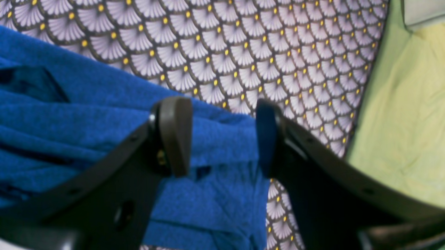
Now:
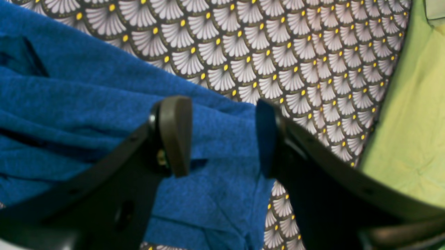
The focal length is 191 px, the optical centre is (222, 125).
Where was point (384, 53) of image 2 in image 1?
[358, 63]
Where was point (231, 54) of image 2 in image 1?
[219, 70]
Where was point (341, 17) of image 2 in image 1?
[316, 34]
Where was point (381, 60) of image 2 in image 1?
[355, 70]
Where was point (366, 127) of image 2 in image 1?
[346, 131]
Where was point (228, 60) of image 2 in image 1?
[217, 76]
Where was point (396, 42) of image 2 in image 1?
[369, 53]
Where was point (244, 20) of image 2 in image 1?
[230, 40]
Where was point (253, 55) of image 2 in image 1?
[240, 70]
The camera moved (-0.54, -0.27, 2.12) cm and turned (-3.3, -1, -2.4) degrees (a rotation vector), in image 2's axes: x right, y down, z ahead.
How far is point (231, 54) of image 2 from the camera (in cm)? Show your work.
In image 1: (219, 70)
Lens distortion: small
Without the rotation = (219, 70) rotated by (3.3, 1, 2.4) degrees = (225, 58)
Parallax in x = 225 - 231 = -6 px, too small to triangulate
Depth ≈ 20.1 cm
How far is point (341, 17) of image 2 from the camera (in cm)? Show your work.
In image 1: (316, 34)
Lens distortion: small
Without the rotation = (316, 34) rotated by (3.3, 1, 2.4) degrees = (327, 23)
Parallax in x = 327 - 341 = -14 px
Pixels from centre = 327 - 222 = 105 px
Depth = (focal length · move right - pixels from centre · move ahead) / parallax = (191 · (-0.54) - 105 · 2.12) / (-14) = (-103.14 - 222.6) / (-14) = -325.74 / (-14) = 23.3 cm
